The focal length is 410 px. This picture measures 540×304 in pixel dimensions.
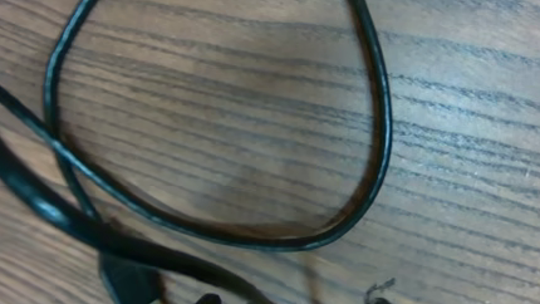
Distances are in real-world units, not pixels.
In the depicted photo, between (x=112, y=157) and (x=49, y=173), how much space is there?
2.8 cm

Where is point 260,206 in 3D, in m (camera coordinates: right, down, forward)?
(-0.003, 0.022, 0.160)

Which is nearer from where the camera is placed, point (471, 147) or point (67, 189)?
point (471, 147)

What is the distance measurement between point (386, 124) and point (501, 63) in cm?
4.8

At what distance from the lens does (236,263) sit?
0.162 m

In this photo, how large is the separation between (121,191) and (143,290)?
0.041 metres

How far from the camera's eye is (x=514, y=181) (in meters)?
0.147

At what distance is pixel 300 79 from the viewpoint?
0.157m

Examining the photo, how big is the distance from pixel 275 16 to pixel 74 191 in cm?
10.5

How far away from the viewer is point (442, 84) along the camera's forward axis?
0.491ft

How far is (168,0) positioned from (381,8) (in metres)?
0.081

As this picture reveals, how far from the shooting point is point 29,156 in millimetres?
171

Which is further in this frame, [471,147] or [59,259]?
[59,259]

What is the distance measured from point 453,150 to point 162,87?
0.115 m

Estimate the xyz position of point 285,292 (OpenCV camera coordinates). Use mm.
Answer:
(6, 56, 160)

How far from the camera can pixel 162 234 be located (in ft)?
0.543

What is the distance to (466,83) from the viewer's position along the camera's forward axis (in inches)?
5.85

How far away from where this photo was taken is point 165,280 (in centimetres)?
16.6

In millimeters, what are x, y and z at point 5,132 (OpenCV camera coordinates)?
(-107, -8, 172)

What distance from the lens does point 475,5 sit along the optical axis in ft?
0.485
